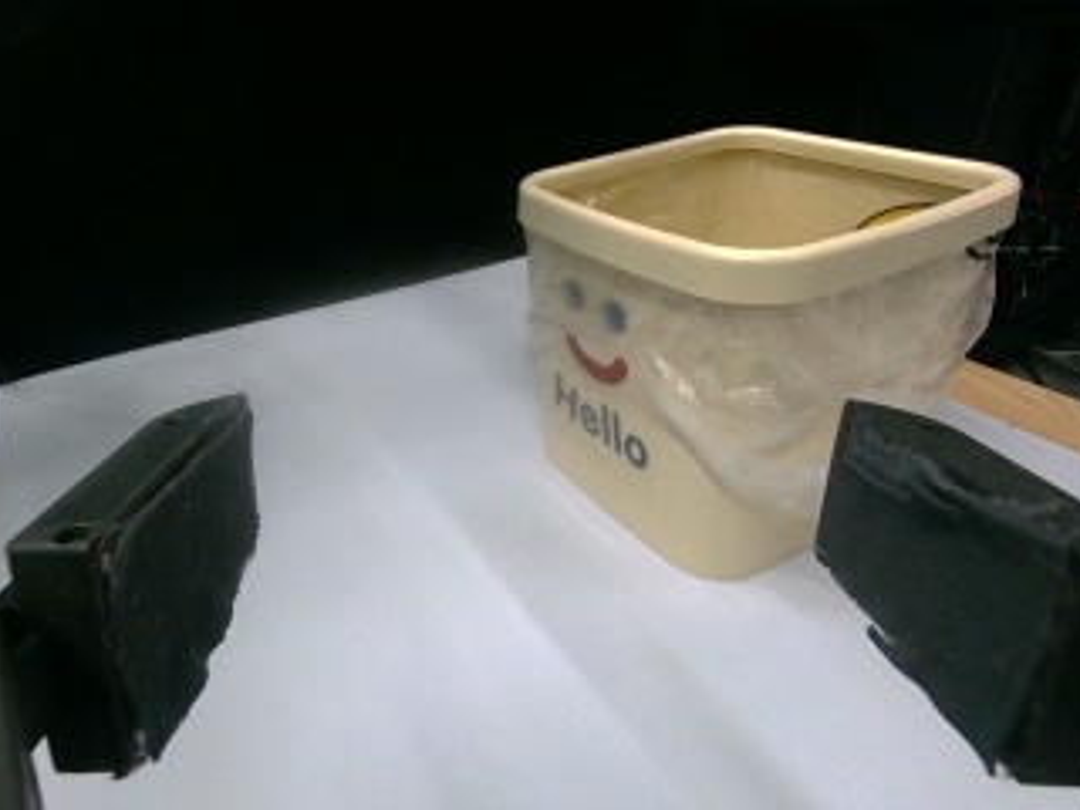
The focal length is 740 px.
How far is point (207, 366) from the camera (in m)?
0.534
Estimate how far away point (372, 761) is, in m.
0.253
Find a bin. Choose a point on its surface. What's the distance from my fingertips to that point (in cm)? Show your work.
Where the fingertips would meet: at (522, 447), depth ≈ 11.2 cm
Bin: at (747, 389), depth ≈ 26.5 cm
Ahead = object depth - fingertip depth = 26.5 - 11.2 = 15.3 cm
Right of the fingertips ≈ 9.3 cm
Down from the fingertips ≈ -1.2 cm
Total distance = sqrt(ahead^2 + right^2 + down^2) = sqrt(15.3^2 + 9.3^2 + (-1.2)^2) = 17.9 cm
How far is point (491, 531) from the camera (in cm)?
35.4
